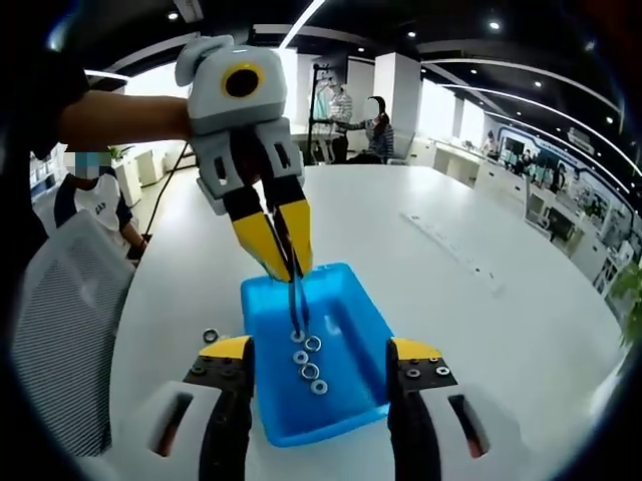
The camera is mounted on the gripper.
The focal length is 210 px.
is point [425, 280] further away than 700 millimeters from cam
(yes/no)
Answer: No.
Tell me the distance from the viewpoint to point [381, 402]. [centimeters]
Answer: Approx. 15.2 centimeters.
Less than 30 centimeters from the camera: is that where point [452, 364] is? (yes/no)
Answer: Yes.
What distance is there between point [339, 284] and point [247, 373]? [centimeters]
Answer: Approx. 18.2 centimeters.
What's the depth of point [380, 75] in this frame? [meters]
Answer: Approx. 3.239 meters.
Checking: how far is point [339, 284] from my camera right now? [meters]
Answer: Approx. 0.248 meters.
